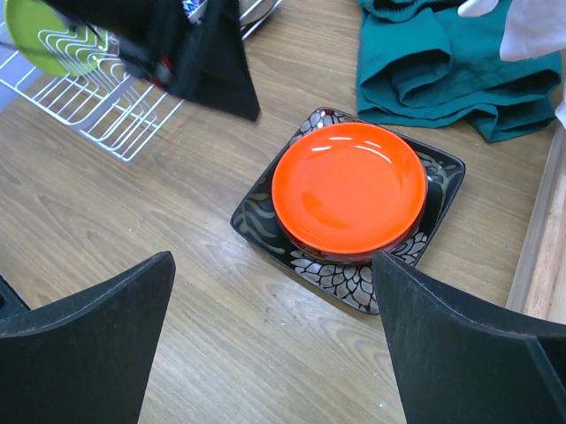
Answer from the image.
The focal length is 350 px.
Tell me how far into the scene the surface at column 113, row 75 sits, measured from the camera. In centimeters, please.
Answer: roughly 59.0 centimeters
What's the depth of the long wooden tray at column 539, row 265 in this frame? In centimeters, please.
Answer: roughly 27.6 centimeters
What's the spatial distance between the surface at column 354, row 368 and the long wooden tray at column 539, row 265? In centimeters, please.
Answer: roughly 17.9 centimeters
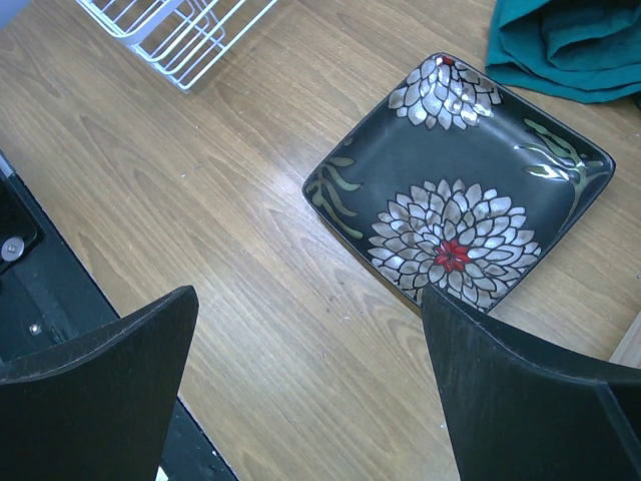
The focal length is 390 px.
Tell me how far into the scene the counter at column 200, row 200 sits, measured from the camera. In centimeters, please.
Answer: roughly 41.1 centimeters
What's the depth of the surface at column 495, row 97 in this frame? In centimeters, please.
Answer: roughly 34.5 centimeters
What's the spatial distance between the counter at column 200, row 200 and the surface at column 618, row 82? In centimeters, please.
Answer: roughly 40.0 centimeters
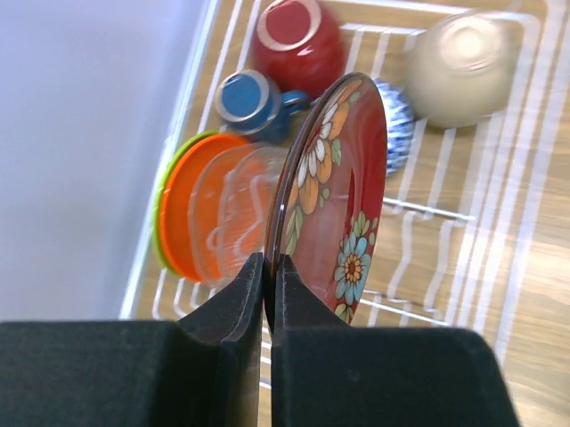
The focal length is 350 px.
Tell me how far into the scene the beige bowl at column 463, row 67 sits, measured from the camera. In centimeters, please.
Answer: roughly 30.9 centimeters
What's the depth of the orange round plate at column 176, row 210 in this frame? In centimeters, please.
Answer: roughly 30.3 centimeters
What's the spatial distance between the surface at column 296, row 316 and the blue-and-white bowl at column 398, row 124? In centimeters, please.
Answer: roughly 29.9 centimeters
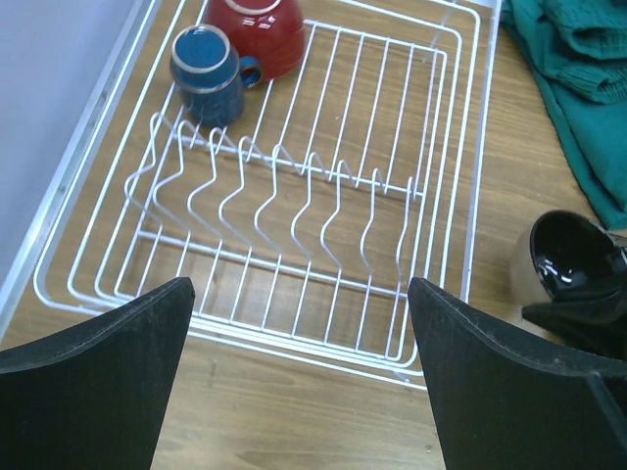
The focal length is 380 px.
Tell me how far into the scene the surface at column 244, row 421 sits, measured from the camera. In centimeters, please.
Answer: roughly 35.7 centimeters
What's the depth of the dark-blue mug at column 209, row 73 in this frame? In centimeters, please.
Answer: roughly 33.7 centimeters
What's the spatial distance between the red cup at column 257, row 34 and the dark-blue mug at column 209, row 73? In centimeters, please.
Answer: roughly 8.5 centimeters
